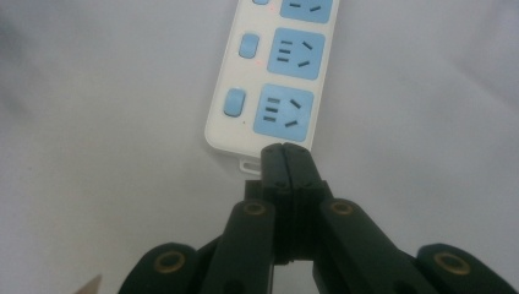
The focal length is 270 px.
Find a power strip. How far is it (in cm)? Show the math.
Location: (263, 112)
Endpoints: (220, 72), (321, 91)
Size in pixels = sqrt((321 - 220)**2 + (91 - 72)**2) = 103 px
Real size ~ 7.0 cm
Distance from the camera = focal length * real size / size in pixels = 270 * 7.0 / 103 = 18.3 cm
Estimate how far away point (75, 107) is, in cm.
21.5
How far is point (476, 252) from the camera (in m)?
0.179
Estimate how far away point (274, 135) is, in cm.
17.3
